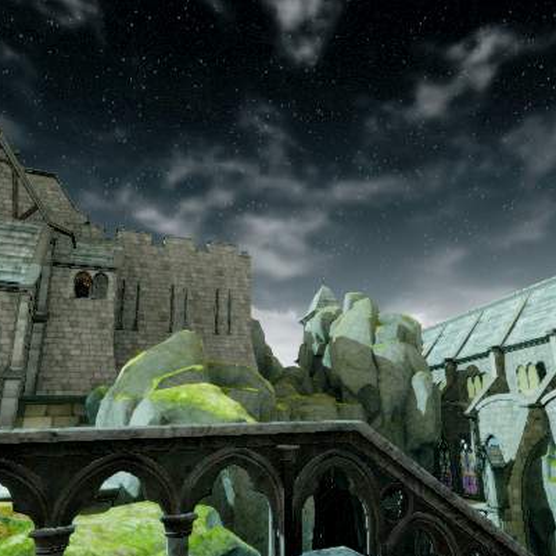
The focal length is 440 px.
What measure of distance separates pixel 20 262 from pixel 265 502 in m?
21.7

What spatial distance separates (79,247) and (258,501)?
83.9 feet

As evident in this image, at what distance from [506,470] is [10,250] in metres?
31.6

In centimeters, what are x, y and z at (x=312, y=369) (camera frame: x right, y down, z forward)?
(381, 981, 4570)

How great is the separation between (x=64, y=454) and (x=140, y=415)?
418 inches

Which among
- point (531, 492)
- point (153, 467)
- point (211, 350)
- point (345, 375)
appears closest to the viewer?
point (153, 467)

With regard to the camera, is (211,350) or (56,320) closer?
(56,320)

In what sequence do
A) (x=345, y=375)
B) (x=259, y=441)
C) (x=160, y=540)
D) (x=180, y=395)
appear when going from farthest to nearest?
(x=345, y=375)
(x=180, y=395)
(x=160, y=540)
(x=259, y=441)

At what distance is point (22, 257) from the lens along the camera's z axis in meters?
27.4

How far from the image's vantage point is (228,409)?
43.6 ft

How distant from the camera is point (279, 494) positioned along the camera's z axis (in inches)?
148

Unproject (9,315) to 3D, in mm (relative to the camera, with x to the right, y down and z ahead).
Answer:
(-13557, 2143, 24712)

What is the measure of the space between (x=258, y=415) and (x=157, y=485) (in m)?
18.3

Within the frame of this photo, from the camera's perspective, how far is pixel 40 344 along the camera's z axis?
89.3ft

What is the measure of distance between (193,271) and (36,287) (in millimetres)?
11067

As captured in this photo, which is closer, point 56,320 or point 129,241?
point 56,320

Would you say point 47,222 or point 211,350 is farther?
point 211,350

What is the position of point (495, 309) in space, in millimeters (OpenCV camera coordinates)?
(21184, 3193, 40514)

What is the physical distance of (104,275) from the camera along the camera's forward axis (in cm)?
3041

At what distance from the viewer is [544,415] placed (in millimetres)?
25736

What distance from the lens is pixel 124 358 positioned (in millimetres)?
31128

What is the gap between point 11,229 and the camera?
95.5ft

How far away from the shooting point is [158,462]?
3616 mm
